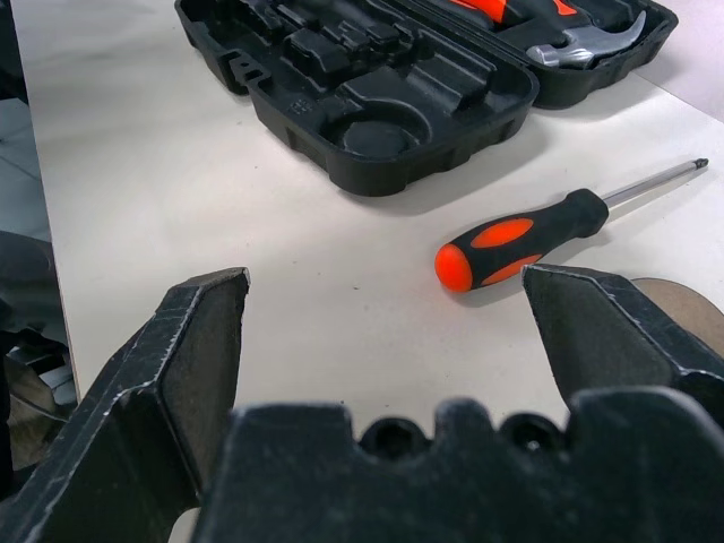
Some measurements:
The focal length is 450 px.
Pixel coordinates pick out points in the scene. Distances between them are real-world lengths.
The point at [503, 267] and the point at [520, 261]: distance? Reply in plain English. Around 0.010 metres.
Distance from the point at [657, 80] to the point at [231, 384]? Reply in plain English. ~0.358 metres
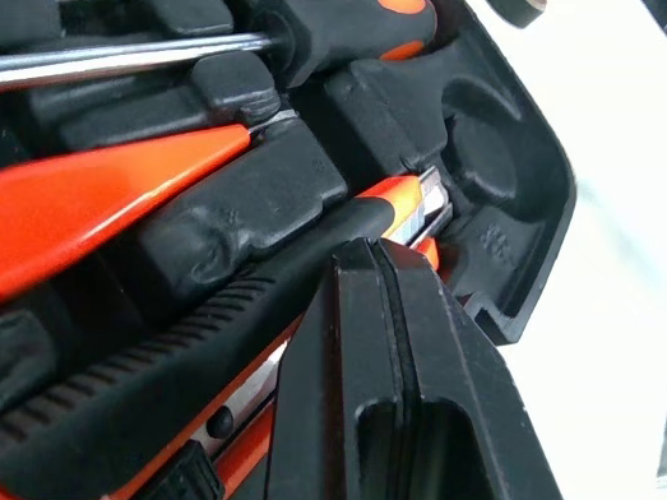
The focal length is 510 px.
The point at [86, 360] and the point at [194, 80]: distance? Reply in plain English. Around 0.058 metres.
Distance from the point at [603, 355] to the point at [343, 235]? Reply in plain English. ~0.163 metres
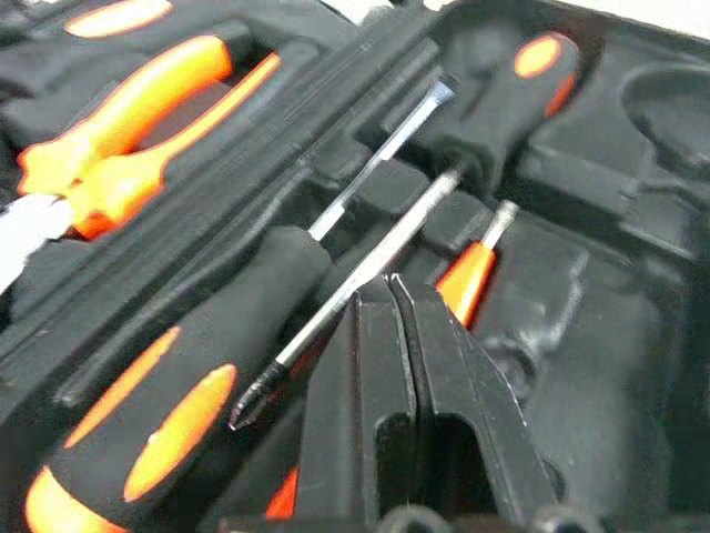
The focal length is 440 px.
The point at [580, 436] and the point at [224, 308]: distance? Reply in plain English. Around 0.089 metres.
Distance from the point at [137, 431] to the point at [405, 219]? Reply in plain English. ~0.078 metres
